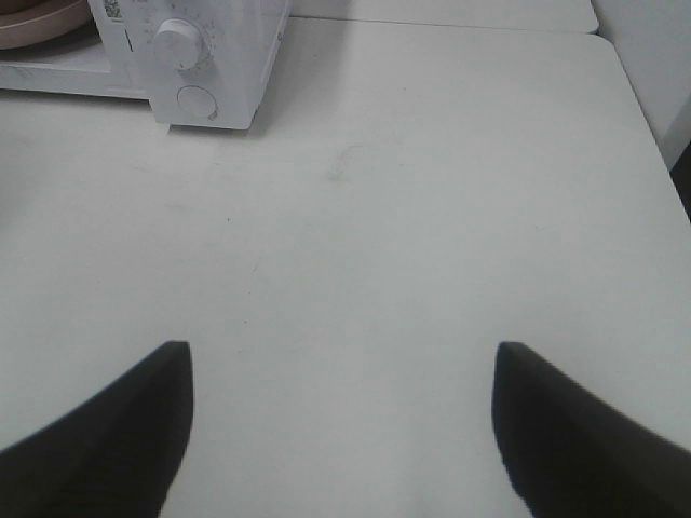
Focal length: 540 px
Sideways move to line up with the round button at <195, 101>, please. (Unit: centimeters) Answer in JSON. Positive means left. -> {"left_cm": 12.9}
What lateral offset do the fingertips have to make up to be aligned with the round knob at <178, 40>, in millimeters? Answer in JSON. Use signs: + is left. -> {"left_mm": 125}
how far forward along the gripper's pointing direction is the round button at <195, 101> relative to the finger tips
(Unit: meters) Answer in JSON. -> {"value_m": 0.413}
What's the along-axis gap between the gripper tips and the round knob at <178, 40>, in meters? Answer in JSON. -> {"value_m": 0.362}
